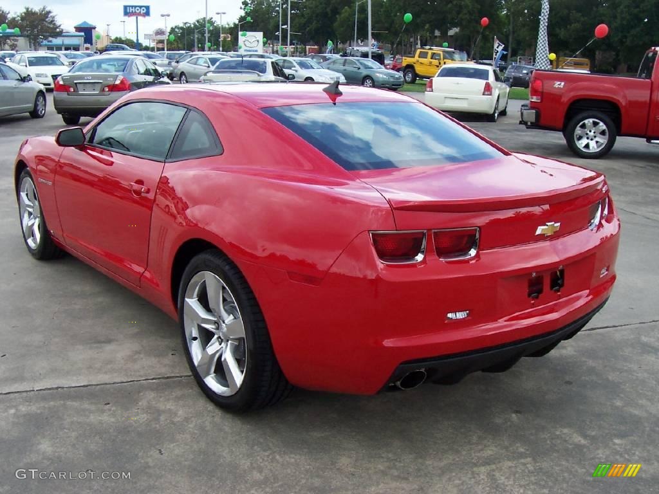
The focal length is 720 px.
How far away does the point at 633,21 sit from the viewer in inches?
2010

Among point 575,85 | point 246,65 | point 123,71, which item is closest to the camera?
point 575,85

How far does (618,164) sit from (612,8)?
49.0m

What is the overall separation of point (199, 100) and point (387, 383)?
189cm

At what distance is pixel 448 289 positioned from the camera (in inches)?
105

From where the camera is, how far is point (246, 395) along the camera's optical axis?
313 centimetres

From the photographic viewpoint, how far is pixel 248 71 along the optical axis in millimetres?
21688

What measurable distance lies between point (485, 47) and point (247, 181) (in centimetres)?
7977

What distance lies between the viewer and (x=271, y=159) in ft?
10.7

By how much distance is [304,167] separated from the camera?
317cm

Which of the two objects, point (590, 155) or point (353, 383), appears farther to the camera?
point (590, 155)

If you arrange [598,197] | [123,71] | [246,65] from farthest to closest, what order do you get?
[246,65], [123,71], [598,197]

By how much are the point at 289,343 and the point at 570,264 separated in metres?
1.24

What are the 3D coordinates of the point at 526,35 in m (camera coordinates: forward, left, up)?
(64.56, -17.76, 19.04)

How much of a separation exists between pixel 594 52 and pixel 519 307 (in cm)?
6129

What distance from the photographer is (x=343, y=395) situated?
3.54m

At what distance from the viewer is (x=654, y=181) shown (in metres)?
10.4

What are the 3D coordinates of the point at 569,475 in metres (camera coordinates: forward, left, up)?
(2.87, -0.96, -0.91)

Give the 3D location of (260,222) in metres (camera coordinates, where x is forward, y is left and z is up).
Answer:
(2.95, 0.28, 0.10)

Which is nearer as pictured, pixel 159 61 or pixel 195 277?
pixel 195 277

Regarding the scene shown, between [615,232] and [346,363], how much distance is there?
156 cm

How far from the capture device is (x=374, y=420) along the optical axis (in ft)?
10.8

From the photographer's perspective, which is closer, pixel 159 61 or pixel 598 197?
pixel 598 197
